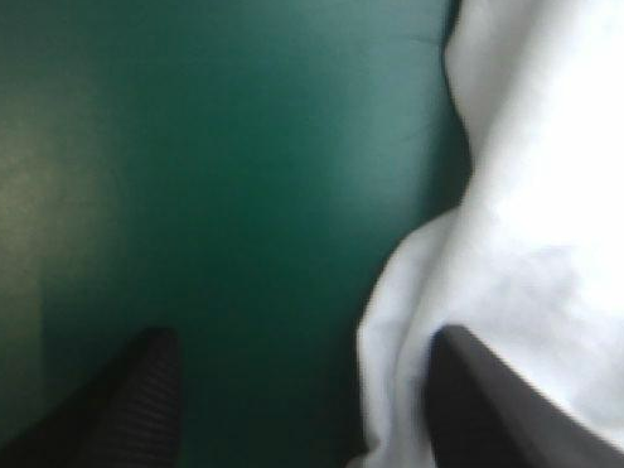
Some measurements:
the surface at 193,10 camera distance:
0.103 m.
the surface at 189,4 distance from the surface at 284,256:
0.047 m.
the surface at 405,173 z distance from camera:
0.112 m.
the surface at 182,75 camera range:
0.106 m.
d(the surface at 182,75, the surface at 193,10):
0.011 m.
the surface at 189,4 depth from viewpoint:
0.103 m.
